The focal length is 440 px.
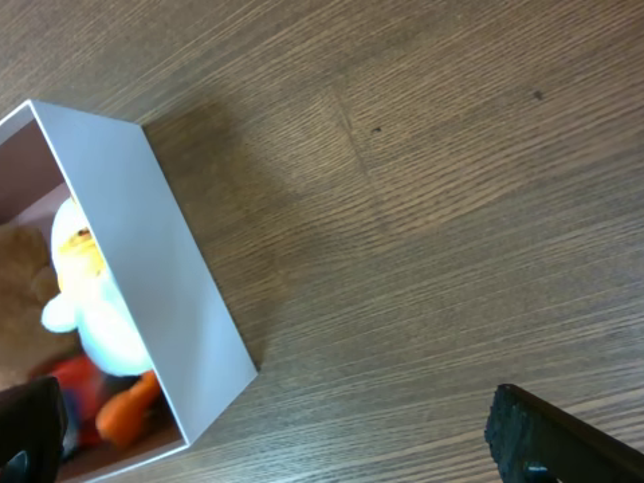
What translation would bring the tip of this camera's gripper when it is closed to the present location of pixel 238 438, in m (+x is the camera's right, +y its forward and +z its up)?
(-0.051, 0.208, -0.104)

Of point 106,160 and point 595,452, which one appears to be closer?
point 595,452

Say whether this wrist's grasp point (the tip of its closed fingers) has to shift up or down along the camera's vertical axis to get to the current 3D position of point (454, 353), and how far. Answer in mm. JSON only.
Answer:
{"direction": "down", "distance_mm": 32}

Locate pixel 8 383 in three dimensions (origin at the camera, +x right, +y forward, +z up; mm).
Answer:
(-204, 266, -93)

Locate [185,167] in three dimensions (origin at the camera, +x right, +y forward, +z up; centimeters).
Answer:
(-9.3, 29.1, 5.1)

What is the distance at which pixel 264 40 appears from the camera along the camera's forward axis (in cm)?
27.1

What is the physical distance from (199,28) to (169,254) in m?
0.150

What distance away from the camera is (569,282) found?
25.0 centimetres

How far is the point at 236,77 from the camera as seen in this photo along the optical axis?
0.910 ft

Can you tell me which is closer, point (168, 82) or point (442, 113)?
point (442, 113)

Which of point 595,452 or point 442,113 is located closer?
point 595,452

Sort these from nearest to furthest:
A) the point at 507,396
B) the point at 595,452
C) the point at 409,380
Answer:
the point at 595,452, the point at 507,396, the point at 409,380

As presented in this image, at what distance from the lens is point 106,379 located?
26.3cm

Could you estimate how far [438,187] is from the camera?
259 mm

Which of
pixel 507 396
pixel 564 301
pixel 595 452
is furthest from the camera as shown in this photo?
pixel 564 301

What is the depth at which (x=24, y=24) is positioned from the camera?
1.011 ft

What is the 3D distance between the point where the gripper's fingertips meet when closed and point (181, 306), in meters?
0.171

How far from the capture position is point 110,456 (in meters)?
0.234

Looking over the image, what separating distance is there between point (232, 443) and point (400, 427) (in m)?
0.118

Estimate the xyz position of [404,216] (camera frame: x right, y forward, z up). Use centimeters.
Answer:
(4.8, 26.5, 1.5)

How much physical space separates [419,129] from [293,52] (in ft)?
0.299

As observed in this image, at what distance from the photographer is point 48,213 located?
31.8 cm

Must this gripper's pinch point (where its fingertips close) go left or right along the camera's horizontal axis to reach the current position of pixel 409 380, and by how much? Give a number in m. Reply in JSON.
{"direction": "right", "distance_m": 0.062}

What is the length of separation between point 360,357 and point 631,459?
21.6cm

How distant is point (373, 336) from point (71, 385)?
18.9 cm

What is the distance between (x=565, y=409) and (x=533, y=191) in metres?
0.125

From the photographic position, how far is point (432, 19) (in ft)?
0.823
